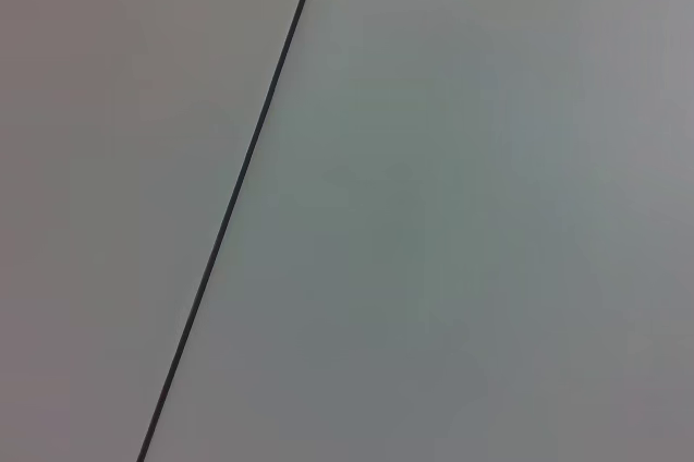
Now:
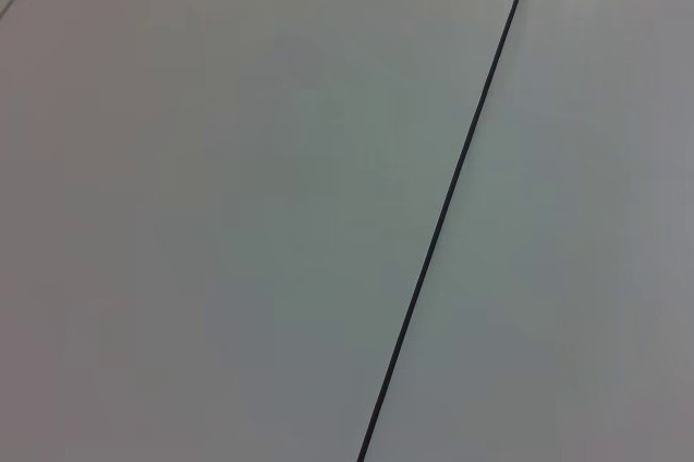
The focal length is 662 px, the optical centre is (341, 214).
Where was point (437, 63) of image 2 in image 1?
out of view
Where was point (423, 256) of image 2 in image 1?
[249, 130]
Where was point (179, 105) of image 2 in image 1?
out of view
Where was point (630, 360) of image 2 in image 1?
[440, 221]
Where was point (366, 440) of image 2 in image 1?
[190, 309]
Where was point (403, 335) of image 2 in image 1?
[228, 207]
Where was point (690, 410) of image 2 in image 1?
[490, 263]
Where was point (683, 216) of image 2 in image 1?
[494, 88]
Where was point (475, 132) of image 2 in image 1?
[303, 5]
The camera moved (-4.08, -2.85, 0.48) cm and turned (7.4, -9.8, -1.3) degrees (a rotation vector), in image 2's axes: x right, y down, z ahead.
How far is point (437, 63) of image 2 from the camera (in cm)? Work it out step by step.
In image 1: out of view, so can't triangulate
Estimated depth ≈ 52.4 cm
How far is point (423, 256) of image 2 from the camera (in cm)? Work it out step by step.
In image 1: (249, 130)
Lens distortion: small
With the camera's turn undone = (249, 130) rotated by (-7.4, 9.8, 1.3) degrees = (364, 216)
Disparity in x = 364 - 423 = -59 px
Pixels from centre = 364 - 341 = 23 px
Depth = (focal length × move right - pixels from centre × move ahead) / disparity = (662 × (-4.08) - 23 × 0.48) / (-59) = (-2700.96 - 11.04) / (-59) = -2712 / (-59) = 46.0 cm
